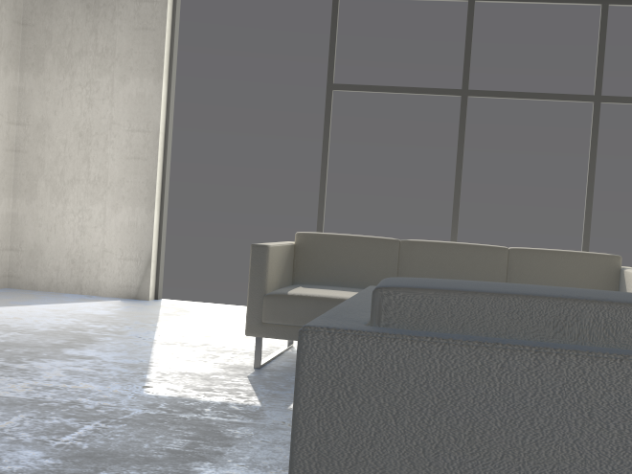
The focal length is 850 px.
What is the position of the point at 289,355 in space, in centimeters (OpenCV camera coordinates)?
(-14, 63, 447)

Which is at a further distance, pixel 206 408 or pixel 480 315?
pixel 206 408

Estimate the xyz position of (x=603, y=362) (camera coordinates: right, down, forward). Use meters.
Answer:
(0.36, 0.16, 1.05)

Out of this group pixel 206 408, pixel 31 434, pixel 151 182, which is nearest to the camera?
pixel 31 434

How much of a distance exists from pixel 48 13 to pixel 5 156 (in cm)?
117

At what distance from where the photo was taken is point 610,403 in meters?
1.05

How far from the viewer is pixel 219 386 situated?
11.7 ft

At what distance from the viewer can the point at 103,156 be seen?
6.68 meters

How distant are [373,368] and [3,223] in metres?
6.17

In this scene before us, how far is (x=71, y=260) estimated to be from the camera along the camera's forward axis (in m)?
6.73

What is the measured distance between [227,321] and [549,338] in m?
4.69

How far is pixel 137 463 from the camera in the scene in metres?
2.43

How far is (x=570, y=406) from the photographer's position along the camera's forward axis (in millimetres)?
1059

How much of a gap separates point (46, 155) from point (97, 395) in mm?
3944

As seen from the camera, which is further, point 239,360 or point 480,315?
point 239,360

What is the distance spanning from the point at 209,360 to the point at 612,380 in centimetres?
328

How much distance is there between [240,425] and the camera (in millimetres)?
2940

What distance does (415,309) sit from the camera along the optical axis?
3.80 ft

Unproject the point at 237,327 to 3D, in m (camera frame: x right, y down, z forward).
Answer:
(-0.50, 0.58, 5.41)

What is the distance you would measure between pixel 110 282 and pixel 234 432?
407cm

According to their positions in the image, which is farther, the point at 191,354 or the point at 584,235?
the point at 584,235

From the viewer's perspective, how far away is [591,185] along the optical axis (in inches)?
243

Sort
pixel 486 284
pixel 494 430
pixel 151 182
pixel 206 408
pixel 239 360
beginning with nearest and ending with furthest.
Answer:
pixel 494 430 < pixel 486 284 < pixel 206 408 < pixel 239 360 < pixel 151 182
